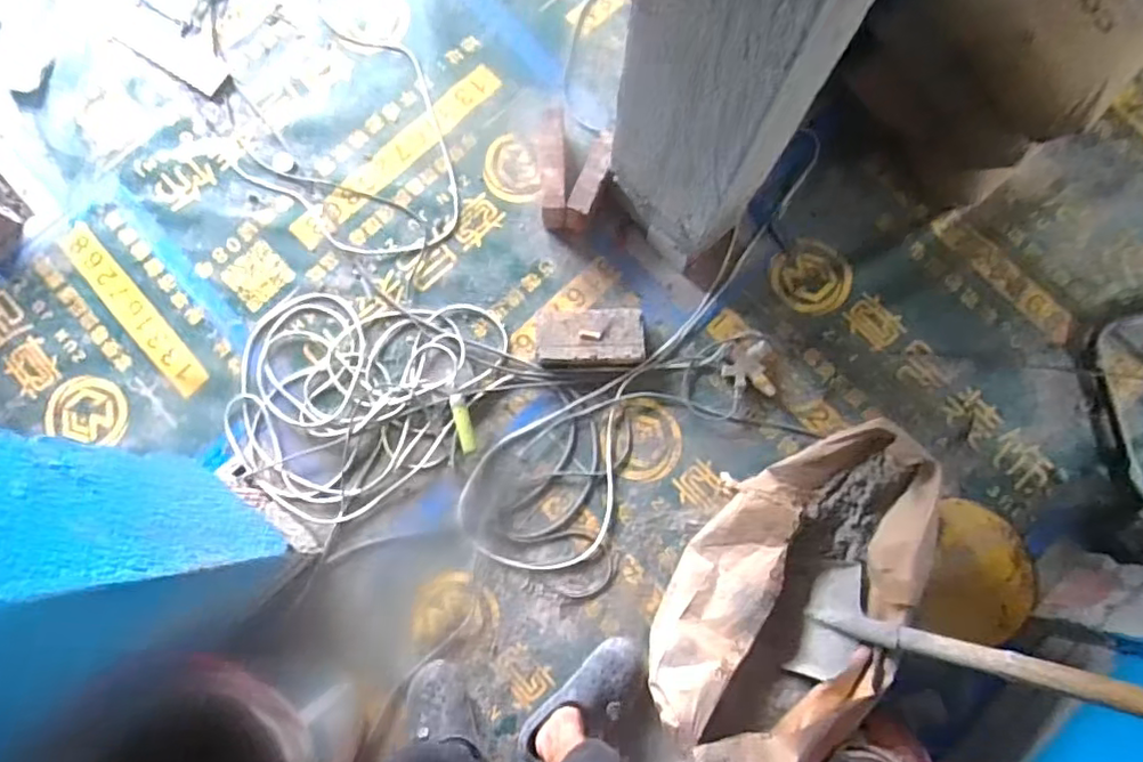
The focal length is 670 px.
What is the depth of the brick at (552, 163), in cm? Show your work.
Endpoints: (550, 108), (554, 233)
True span ~ 25.1 cm
Span in pixels = sqrt((554 - 550)**2 + (233 - 108)**2) = 125 px
Distance from the camera = focal length * true span / span in pixels = 670 * 25.1 / 125 = 134.5 cm
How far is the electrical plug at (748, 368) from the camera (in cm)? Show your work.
Endpoints: (763, 339), (763, 394)
True span ~ 10.9 cm
Span in pixels = 394 - 339 = 55 px
Distance from the camera = focal length * true span / span in pixels = 670 * 10.9 / 55 = 132.8 cm
